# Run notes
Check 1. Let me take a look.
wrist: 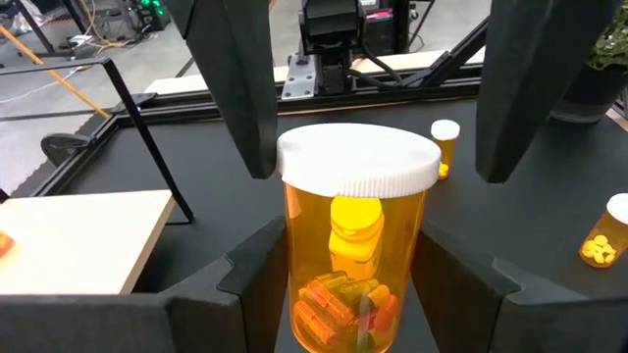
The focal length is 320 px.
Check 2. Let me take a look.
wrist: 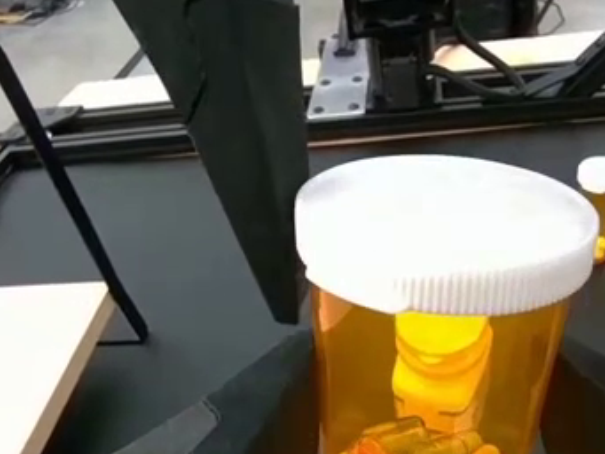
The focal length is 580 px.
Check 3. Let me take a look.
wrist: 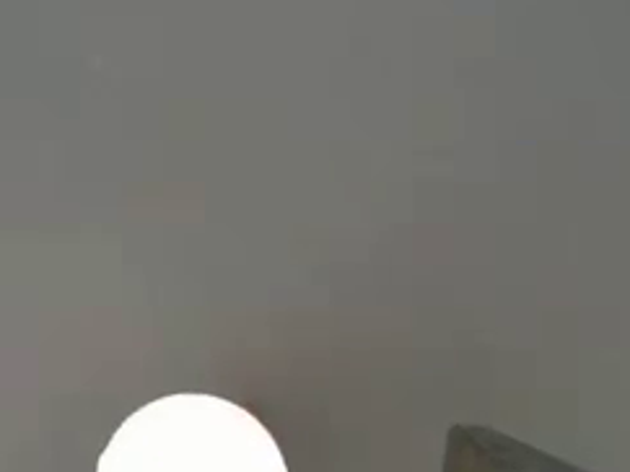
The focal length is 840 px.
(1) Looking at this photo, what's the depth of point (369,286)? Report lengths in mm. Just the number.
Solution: 184
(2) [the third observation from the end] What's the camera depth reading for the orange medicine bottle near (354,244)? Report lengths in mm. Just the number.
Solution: 79
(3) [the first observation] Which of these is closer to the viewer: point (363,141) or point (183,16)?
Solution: point (183,16)
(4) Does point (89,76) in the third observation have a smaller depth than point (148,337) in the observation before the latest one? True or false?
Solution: true
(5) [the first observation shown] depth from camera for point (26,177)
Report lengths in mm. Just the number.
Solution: 1981
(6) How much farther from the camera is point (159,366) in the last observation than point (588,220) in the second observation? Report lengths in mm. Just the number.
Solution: 100
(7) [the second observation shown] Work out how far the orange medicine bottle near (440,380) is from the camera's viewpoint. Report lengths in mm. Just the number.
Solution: 77
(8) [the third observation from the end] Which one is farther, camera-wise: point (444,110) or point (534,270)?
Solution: point (444,110)
